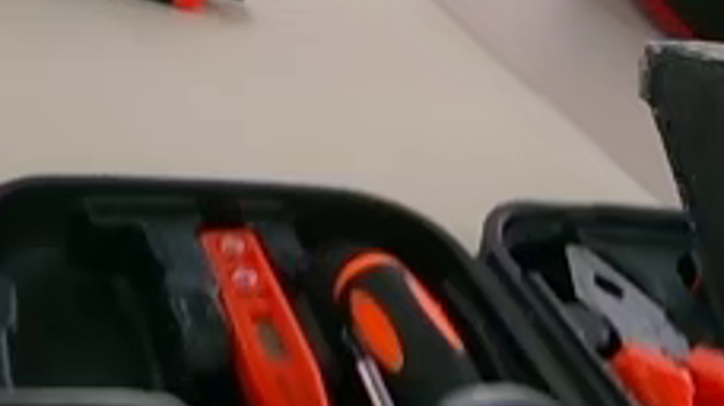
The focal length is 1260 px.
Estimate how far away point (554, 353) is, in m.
0.307
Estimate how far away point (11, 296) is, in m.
0.294
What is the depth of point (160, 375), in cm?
29.7
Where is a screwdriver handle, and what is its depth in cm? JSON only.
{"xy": [388, 312], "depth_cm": 31.1}
